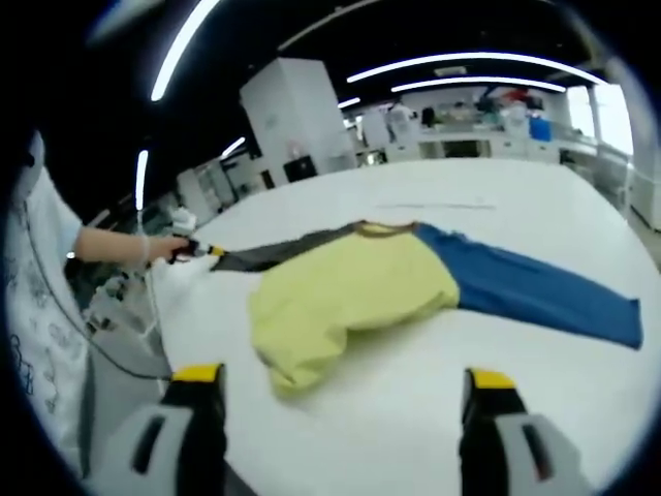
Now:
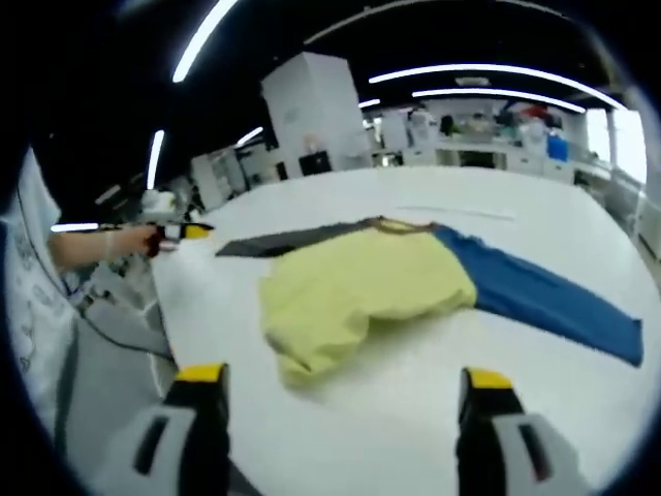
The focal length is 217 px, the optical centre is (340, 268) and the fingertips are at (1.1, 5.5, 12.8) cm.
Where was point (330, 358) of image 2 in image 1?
[313, 371]
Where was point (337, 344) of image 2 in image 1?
[319, 357]
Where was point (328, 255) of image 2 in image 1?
[313, 265]
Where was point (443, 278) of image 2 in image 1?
[425, 280]
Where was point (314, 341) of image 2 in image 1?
[297, 355]
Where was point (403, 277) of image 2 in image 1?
[384, 282]
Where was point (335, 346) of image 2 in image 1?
[317, 359]
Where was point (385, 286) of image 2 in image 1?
[367, 293]
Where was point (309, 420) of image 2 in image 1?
[300, 428]
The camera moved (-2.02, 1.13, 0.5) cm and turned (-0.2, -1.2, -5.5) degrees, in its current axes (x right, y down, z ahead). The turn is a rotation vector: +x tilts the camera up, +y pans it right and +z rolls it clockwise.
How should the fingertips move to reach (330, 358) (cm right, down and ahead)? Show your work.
In image 1: (313, 371)
Lens distortion: too large to triangulate
Estimated depth ~ 17.9 cm
Right of the camera ~ -0.9 cm
Down from the camera ~ 8.0 cm
From the fingertips = (right, down, depth) - fingertips = (-0.9, 8.0, 17.9) - (1.1, 5.5, 12.8) = (-2.0, 2.5, 5.1) cm
Would the fingertips close on that exact spot? no
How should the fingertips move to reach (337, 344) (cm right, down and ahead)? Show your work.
In image 1: (319, 357)
Lens distortion: too large to triangulate
Estimated depth ~ 17.9 cm
Right of the camera ~ -0.3 cm
Down from the camera ~ 6.6 cm
From the fingertips = (right, down, depth) - fingertips = (-0.3, 6.6, 17.9) - (1.1, 5.5, 12.8) = (-1.4, 1.1, 5.1) cm
Would the fingertips close on that exact spot? no
